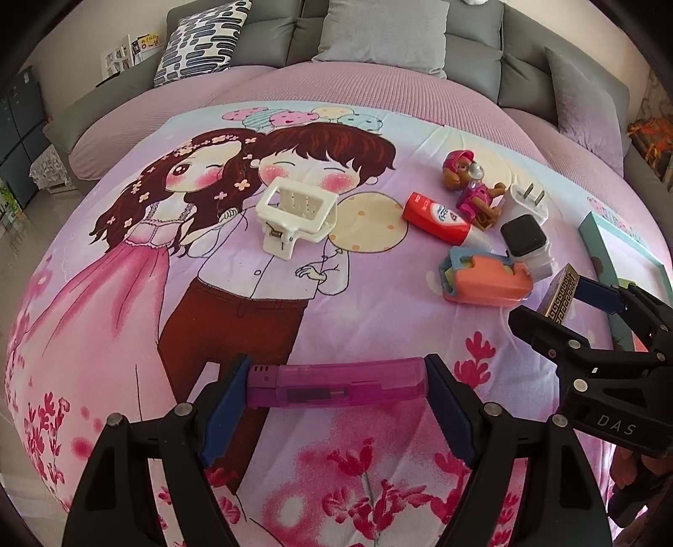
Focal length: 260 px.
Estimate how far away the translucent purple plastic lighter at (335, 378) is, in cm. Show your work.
Actual span: about 1.8 cm
Edge pixels: (335, 363), (337, 405)
Apparent span = sqrt((337 - 335)^2 + (405 - 363)^2) = 42 px
Distance from the camera = focal length * actual span / apparent span = 260 * 1.8 / 42 = 11.1 cm
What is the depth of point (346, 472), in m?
0.10
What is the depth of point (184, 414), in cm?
6.7
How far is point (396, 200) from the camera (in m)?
0.20
